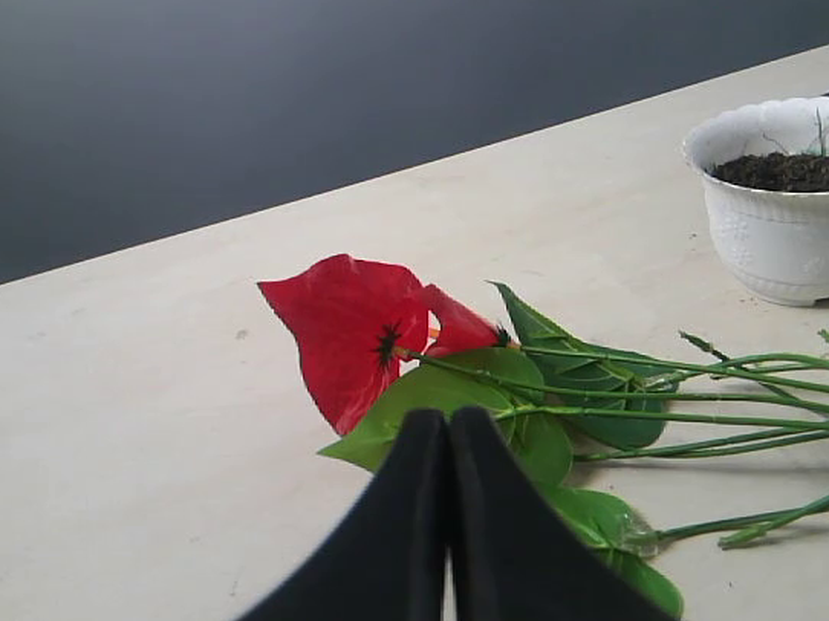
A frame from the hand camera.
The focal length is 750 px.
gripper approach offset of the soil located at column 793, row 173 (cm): 35.7
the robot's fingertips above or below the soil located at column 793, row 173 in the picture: below
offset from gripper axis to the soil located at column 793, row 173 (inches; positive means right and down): +8.6, +1.5
